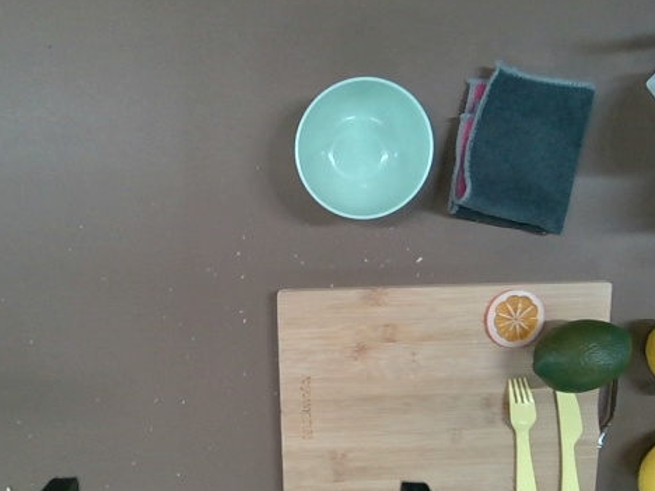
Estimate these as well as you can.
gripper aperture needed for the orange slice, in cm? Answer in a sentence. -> The orange slice measures 5.6cm across.
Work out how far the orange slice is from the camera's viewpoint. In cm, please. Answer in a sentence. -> The estimated depth of the orange slice from the camera is 52.6cm.
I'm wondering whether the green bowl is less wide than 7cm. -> No.
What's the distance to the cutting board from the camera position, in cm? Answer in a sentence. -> Measured from the camera, the cutting board is 54.3cm away.
